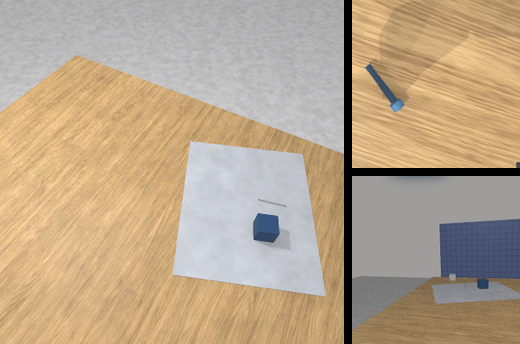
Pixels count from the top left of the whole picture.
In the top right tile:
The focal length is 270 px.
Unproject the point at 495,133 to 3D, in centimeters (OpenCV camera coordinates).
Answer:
(3.7, 3.1, 17.5)

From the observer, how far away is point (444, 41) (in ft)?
0.533

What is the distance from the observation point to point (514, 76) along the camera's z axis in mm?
170

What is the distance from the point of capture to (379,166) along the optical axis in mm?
170

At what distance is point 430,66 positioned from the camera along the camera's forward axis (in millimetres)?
164

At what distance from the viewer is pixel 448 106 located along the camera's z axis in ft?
0.554

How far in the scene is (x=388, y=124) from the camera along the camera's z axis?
16.7cm

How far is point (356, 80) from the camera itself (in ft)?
0.527

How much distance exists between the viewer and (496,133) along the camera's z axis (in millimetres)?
175
